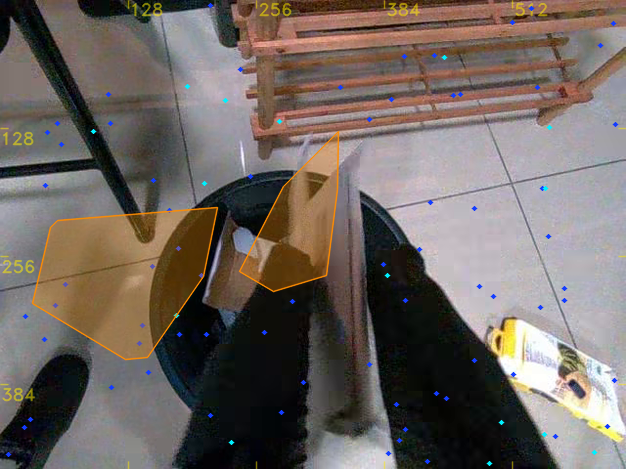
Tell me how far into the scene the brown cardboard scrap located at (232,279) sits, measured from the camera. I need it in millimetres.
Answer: approx. 392 millimetres
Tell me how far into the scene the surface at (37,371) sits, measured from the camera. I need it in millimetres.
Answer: approx. 537 millimetres
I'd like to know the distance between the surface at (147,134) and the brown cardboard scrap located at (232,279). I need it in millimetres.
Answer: approx. 367 millimetres
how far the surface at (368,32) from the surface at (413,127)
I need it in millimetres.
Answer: approx. 299 millimetres
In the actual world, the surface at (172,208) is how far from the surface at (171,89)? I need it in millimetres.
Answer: approx. 212 millimetres
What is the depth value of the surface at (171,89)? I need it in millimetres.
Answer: approx. 657 millimetres
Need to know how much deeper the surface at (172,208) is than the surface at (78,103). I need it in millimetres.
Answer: approx. 230 millimetres
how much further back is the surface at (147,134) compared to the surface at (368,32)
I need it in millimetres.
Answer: approx. 226 millimetres
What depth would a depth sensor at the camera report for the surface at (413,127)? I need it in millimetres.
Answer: approx. 681 millimetres
